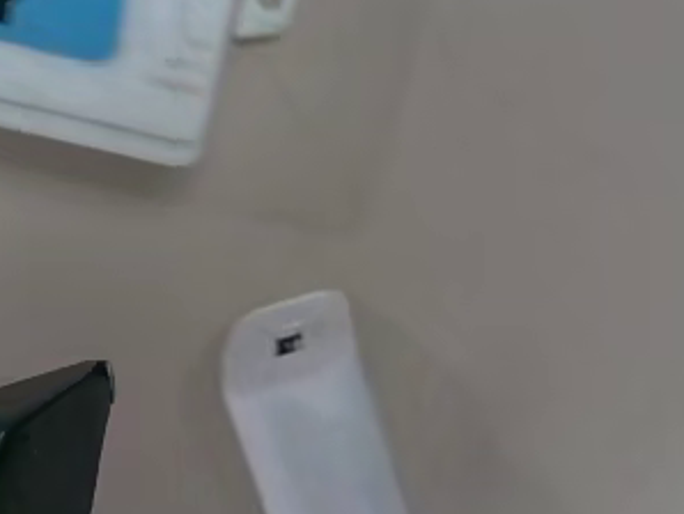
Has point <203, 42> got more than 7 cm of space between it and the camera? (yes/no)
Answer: yes
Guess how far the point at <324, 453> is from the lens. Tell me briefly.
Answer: Close to 15.9 cm.
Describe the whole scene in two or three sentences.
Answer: A plain greyish-beige surface holds a long, rounded white object with a small dark mark near its end, at the bottom centre. A white object with a coloured patch is partly in view at the top left, with a small white piece beside it. A dark, angular shape juts in at the lower left, and the right side is empty.
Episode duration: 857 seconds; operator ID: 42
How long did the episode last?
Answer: The episode lasted 857 seconds.
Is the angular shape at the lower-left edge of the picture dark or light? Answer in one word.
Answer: Dark
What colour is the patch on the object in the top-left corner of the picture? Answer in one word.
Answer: Blue
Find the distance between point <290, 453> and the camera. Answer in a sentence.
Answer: The camera is 15.8 cm from point <290, 453>.
